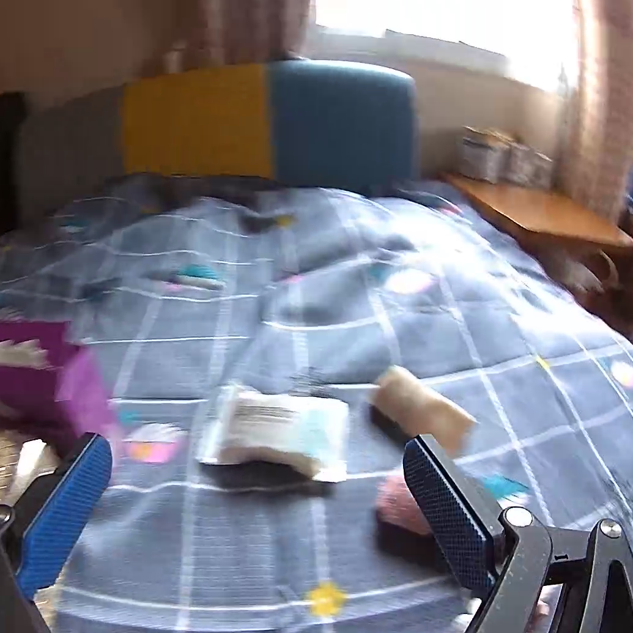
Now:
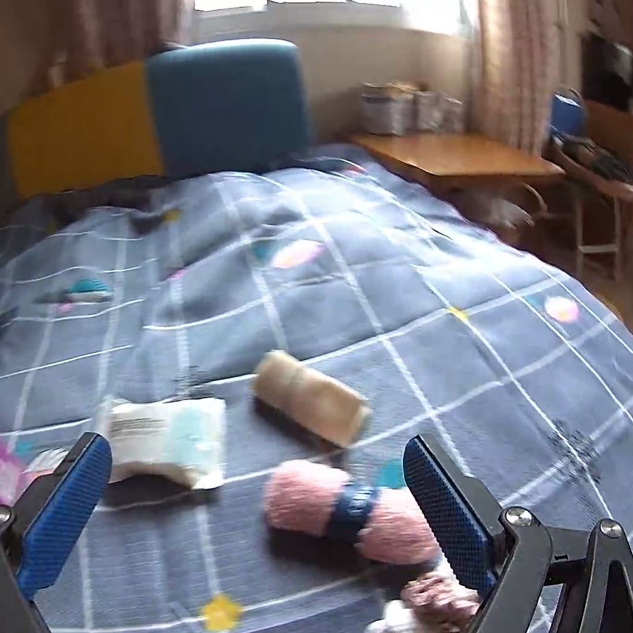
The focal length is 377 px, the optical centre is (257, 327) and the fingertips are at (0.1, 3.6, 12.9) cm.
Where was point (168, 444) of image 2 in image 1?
[299, 435]
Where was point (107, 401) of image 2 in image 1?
[231, 385]
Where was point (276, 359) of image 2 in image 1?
[397, 375]
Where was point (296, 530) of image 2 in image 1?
[409, 529]
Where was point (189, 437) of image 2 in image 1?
[318, 432]
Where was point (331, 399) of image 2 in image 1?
[446, 418]
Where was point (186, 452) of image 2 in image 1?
[315, 445]
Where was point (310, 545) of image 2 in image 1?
[416, 544]
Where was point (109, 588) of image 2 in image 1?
[213, 567]
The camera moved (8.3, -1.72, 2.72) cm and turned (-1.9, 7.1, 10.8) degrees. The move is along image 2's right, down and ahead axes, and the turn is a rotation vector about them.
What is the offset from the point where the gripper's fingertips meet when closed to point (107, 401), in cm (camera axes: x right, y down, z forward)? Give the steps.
In image 1: (231, 385)
Lens distortion: too large to triangulate
Depth by eye ≈ 34.0 cm
Right of the camera ≈ -14.5 cm
Down from the camera ≈ 7.2 cm
Offset = (right, down, depth) − fingertips = (-14.5, 7.2, 34.0) − (0.1, 3.6, 12.9) = (-14.6, 3.6, 21.1) cm
Is that point where the fingertips would close? no
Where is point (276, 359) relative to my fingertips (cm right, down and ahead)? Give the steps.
In image 1: (397, 375)
Lens distortion: too large to triangulate
Depth by eye ≈ 33.9 cm
Right of the camera = (x − centre x) × depth ÷ focal length = (276 − 257) × 33.9 ÷ 377 = 1.7 cm
Down from the camera = (y − centre y) × depth ÷ focal length = (359 − 327) × 33.9 ÷ 377 = 2.9 cm
Offset = (right, down, depth) − fingertips = (1.7, 2.9, 33.9) − (0.1, 3.6, 12.9) = (1.6, -0.7, 21.0) cm
Is that point where the fingertips would close? no
